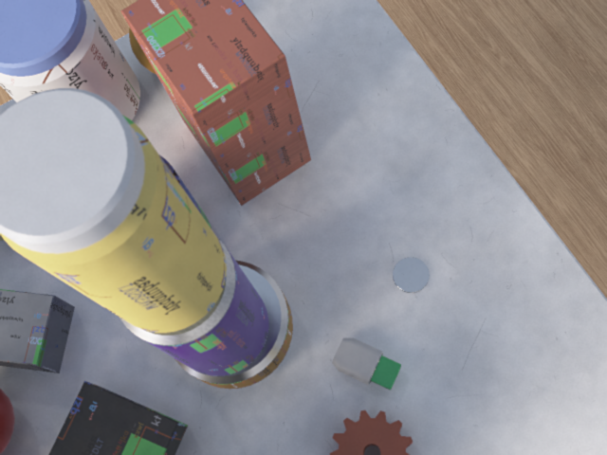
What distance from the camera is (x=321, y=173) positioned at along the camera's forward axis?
1.899 ft

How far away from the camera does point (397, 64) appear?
60.1 cm

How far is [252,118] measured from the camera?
0.479 meters

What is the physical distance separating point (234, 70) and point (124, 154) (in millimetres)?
196

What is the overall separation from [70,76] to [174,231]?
25.9cm

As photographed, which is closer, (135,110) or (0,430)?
(0,430)

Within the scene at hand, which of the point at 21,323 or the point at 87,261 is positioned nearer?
the point at 87,261

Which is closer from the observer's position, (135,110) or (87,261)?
(87,261)

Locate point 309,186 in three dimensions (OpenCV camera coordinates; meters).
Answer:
(0.005, -0.031, 0.577)

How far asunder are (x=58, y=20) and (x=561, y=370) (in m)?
0.404

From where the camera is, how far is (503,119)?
1532mm

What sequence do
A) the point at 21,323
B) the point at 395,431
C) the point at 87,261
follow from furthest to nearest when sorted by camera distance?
the point at 21,323, the point at 395,431, the point at 87,261

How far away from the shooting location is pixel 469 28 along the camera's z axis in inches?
63.24

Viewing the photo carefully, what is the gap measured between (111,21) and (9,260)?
124.5 centimetres

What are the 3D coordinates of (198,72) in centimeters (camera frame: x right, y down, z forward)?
(-6.1, -9.0, 44.4)

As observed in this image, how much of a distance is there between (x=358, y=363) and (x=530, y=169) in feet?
3.531

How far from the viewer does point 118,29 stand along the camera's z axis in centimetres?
170.3

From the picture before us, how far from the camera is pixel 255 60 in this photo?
44.2cm

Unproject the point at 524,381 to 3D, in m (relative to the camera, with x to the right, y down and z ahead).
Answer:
(0.148, 0.103, 0.514)

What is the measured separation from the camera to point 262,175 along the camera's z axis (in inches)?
21.84

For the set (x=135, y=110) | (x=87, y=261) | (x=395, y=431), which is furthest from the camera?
(x=135, y=110)

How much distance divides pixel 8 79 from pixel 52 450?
24.8 cm

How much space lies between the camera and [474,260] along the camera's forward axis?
1.786ft
